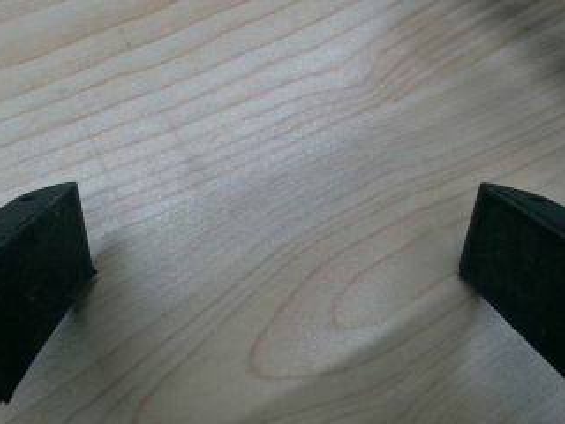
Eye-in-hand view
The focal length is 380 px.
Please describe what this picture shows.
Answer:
The picture shows a close view of a pale, wood-grained surface with dark gripper fingers at the left and right edges and nothing evident between them.
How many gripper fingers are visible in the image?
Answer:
Two gripper fingers.
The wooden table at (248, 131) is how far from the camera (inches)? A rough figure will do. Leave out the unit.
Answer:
5
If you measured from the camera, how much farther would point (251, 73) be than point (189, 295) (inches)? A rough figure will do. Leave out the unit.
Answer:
1
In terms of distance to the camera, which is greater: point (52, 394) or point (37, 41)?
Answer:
point (37, 41)
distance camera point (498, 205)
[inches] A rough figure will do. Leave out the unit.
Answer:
3
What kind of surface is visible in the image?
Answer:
It is a light-coloured surface with a wood-grain pattern.
